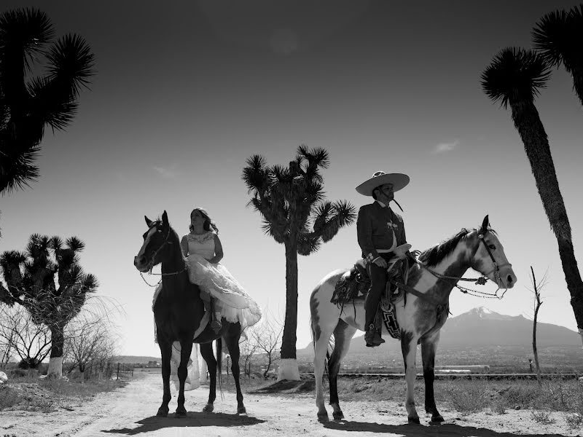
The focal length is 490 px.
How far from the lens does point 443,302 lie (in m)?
6.70

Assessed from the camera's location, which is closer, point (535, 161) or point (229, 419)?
point (229, 419)

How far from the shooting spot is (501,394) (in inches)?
390

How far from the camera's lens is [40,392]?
1192cm

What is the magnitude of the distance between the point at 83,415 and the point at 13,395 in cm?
256

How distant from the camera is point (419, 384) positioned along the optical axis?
13.6 m

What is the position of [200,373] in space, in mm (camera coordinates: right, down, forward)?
(-1768, 3013, 9538)

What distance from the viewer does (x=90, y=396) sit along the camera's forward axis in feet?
47.2

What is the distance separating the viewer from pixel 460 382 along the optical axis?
47.9 feet

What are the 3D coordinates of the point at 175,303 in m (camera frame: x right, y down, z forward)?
(-1.73, 1.26, 7.34)

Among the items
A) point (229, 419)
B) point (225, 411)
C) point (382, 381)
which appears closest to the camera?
point (229, 419)

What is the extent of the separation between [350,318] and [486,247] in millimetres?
2418

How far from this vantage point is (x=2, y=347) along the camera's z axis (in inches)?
1044

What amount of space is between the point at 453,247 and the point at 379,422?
269 centimetres

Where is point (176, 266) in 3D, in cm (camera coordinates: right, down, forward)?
(-172, 73, 739)

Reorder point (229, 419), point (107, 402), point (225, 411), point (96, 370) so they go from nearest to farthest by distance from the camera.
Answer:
point (229, 419)
point (225, 411)
point (107, 402)
point (96, 370)

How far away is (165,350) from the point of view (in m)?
7.29

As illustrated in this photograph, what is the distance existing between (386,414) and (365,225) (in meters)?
3.38

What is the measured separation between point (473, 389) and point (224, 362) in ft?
111

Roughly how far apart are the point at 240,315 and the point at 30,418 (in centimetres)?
341

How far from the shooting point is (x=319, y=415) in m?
7.34

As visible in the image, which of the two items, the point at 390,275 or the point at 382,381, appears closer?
the point at 390,275

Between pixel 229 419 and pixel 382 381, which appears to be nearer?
pixel 229 419
